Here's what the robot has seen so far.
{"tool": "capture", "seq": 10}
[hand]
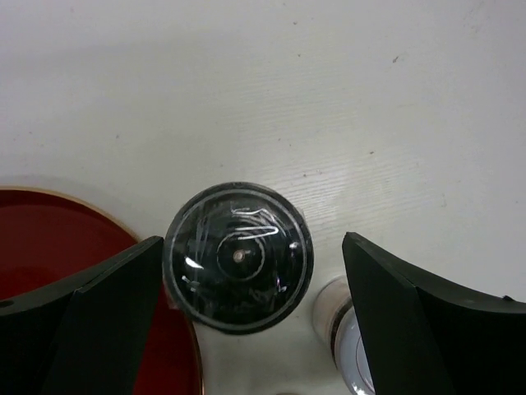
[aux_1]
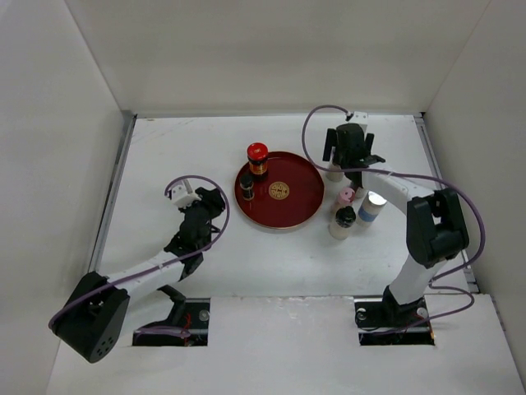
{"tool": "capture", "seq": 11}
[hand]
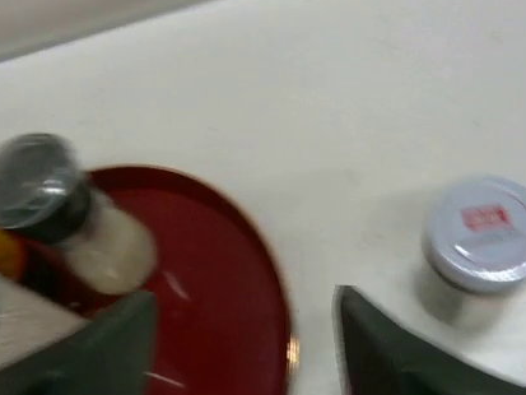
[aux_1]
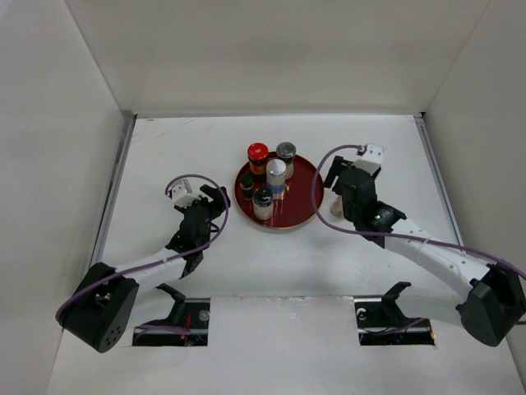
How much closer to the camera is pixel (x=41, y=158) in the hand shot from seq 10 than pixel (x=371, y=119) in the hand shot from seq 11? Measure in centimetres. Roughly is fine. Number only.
15
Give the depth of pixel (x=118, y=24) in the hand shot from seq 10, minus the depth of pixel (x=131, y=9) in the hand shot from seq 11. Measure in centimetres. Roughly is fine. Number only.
-27
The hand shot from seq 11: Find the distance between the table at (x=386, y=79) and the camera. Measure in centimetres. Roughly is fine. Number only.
44
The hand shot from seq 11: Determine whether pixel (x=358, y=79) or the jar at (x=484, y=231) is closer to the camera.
jar at (x=484, y=231)
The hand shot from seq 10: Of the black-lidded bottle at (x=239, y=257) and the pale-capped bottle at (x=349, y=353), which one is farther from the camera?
pale-capped bottle
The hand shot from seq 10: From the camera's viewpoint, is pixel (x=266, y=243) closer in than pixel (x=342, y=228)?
Yes
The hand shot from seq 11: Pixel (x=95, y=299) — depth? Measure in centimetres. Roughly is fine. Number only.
39
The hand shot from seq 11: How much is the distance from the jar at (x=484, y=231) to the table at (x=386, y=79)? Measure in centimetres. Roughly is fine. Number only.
22
